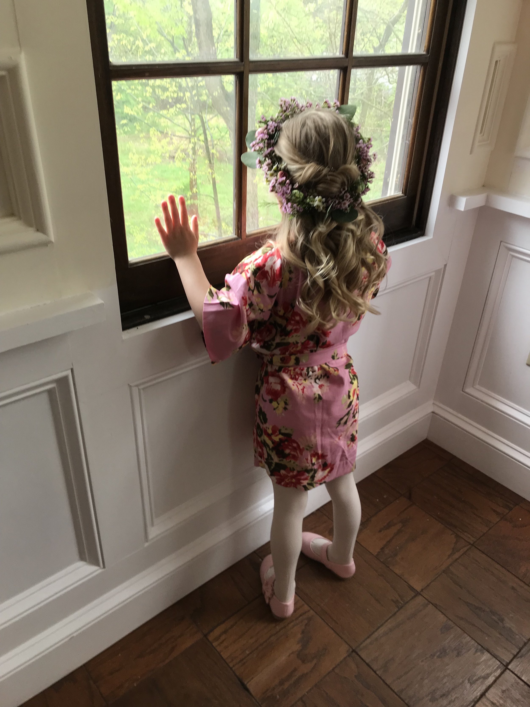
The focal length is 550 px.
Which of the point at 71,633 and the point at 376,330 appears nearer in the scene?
the point at 71,633

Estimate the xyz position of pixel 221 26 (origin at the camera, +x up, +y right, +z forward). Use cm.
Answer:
(58, -8, 98)

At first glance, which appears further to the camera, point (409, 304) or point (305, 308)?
point (409, 304)

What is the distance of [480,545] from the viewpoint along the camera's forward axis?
1.59 metres

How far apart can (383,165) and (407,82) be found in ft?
0.65

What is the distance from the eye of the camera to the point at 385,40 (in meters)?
1.25

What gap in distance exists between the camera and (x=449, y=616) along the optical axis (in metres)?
1.40

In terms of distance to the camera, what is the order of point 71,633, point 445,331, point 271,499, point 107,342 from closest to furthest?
point 107,342 → point 71,633 → point 271,499 → point 445,331

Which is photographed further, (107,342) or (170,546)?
(170,546)

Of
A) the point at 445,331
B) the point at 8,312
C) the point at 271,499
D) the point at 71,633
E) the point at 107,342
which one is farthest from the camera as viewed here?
the point at 445,331

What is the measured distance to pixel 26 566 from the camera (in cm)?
110

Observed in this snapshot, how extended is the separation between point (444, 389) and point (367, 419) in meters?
0.37

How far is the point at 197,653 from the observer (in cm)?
130

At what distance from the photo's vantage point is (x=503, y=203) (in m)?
1.52

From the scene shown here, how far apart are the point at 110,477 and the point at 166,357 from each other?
0.91 ft

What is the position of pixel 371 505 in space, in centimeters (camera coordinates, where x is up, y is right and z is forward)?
(-47, 33, 171)

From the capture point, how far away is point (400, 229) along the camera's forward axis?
153cm

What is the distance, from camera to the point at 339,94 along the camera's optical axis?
121 centimetres

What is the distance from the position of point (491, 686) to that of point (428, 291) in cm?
103

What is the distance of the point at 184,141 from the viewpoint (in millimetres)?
1034

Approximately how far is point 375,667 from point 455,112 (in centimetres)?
136

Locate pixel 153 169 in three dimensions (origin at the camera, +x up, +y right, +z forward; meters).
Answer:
(0.34, -0.20, 1.01)

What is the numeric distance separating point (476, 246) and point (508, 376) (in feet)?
1.37
